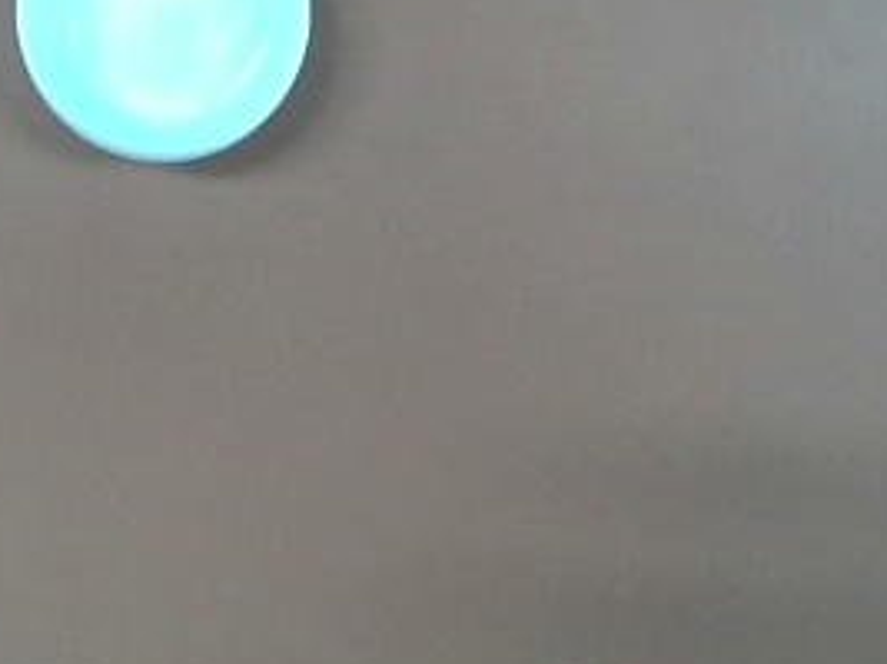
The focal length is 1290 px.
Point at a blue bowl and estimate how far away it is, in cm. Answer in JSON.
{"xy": [164, 11], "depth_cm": 54.9}
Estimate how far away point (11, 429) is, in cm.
57.7
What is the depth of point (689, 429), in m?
0.574
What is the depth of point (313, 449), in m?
0.576
